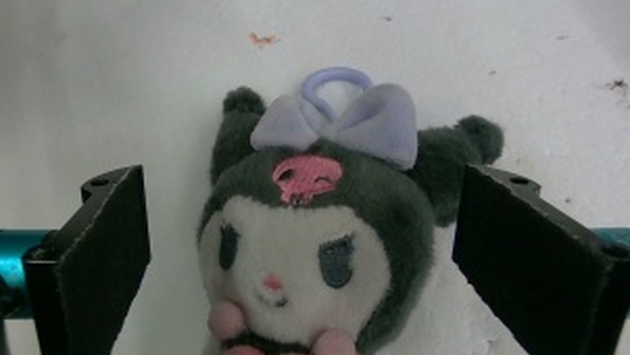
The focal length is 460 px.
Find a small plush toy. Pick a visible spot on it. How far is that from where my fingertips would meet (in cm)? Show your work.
Where the fingertips would meet: at (289, 203), depth ≈ 11.2 cm
Small plush toy: at (336, 193), depth ≈ 10.8 cm
Ahead = object depth - fingertip depth = 10.8 - 11.2 = -0.4 cm
Right of the fingertips ≈ 1.1 cm
Down from the fingertips ≈ -0.3 cm
Straight-line distance = √(ahead² + right² + down²) = √((-0.4)² + 1.1² + (-0.3)²) = 1.2 cm
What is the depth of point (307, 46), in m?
0.191
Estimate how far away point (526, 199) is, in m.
0.080
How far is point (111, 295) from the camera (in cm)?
8.1
